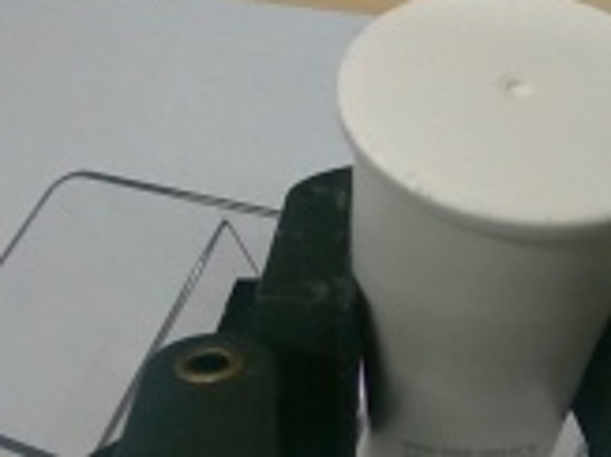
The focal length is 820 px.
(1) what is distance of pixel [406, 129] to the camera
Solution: Estimated at 6.4 cm.
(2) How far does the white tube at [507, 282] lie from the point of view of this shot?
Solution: The camera is 6.5 cm from the white tube at [507, 282].
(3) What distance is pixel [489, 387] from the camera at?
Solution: It's about 7.8 cm away.
